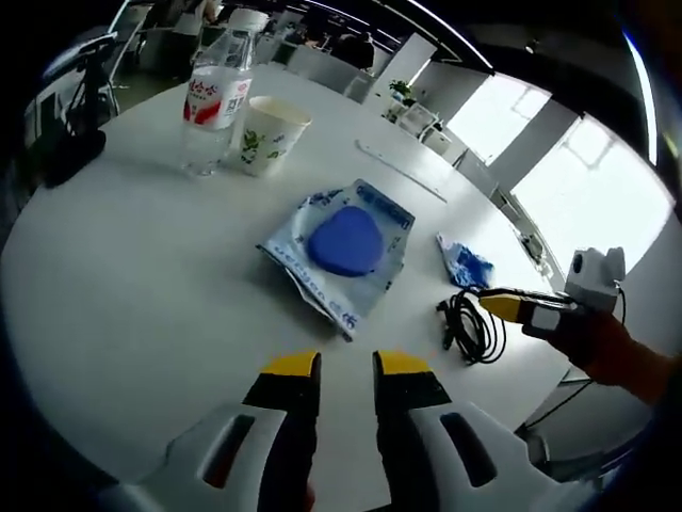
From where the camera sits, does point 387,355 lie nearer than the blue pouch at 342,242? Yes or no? yes
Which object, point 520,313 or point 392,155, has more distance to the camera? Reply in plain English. It would be point 392,155.
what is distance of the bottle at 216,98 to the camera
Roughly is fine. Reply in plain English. 13 centimeters or so.
